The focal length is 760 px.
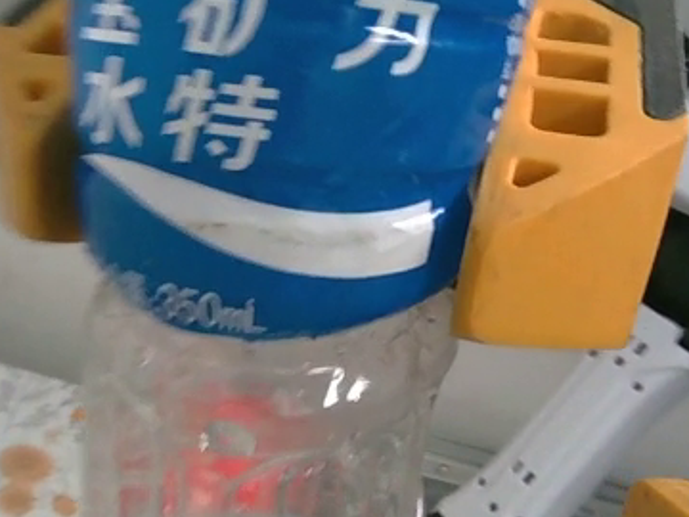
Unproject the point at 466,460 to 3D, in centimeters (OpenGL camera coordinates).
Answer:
(13.5, -22.6, -86.6)

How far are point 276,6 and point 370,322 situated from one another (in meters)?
0.039

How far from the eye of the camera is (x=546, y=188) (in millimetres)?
93

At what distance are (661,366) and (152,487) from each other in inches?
16.66

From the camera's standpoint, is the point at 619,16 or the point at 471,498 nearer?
the point at 619,16

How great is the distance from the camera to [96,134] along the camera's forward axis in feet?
0.287

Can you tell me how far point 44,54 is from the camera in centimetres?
10.6

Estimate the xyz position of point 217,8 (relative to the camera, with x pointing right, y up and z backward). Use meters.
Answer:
(-0.013, 0.026, -0.078)

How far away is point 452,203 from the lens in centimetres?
9.3

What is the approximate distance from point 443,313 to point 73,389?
2.263 ft

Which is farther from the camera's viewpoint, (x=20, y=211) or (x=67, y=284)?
(x=67, y=284)

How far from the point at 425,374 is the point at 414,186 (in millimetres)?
29

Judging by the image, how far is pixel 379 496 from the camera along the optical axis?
0.109 m

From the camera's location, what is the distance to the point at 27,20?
11.5cm

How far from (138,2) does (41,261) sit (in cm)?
79.1

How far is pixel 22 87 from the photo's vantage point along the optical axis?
3.97 inches

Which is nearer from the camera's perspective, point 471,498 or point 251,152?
point 251,152

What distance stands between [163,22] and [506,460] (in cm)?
46.8

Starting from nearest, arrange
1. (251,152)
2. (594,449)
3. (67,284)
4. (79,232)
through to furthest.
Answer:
(251,152), (79,232), (594,449), (67,284)

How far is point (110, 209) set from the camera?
0.289 ft

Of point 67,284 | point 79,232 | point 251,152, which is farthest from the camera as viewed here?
point 67,284

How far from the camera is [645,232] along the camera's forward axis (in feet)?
0.334

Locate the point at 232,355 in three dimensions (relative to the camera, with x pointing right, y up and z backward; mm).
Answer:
(-14, -12, -92)
